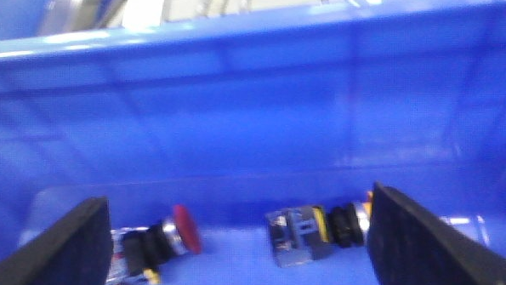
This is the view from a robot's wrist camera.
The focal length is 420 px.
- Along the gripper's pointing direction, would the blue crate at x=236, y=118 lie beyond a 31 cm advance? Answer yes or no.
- no
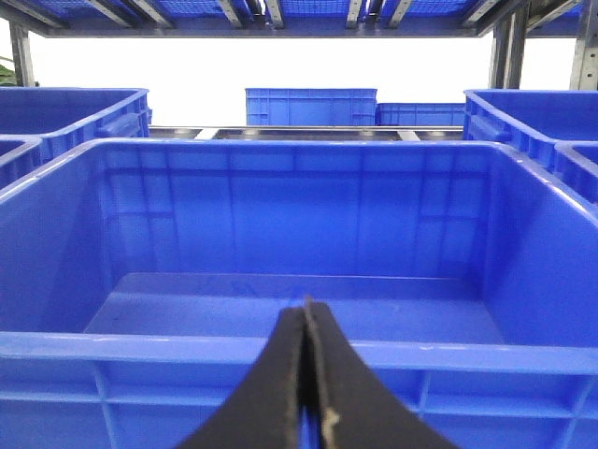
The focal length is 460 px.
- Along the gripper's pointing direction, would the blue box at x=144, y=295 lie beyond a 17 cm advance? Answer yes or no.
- yes
